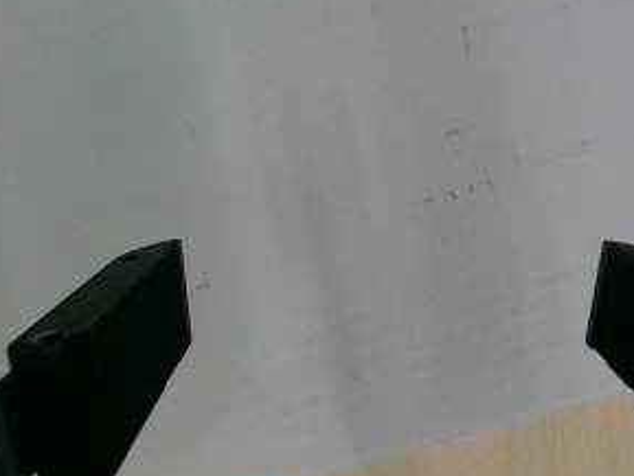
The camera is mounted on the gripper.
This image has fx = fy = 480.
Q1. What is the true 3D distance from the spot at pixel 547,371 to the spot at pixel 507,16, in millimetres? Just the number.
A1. 165

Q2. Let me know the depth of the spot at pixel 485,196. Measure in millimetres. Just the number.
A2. 212

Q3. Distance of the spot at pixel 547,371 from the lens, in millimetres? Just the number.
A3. 223

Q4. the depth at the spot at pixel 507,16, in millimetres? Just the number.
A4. 203

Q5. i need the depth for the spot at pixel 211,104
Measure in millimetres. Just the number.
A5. 203

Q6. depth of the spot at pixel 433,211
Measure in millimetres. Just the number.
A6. 212

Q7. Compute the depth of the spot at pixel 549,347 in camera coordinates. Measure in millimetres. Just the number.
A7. 222

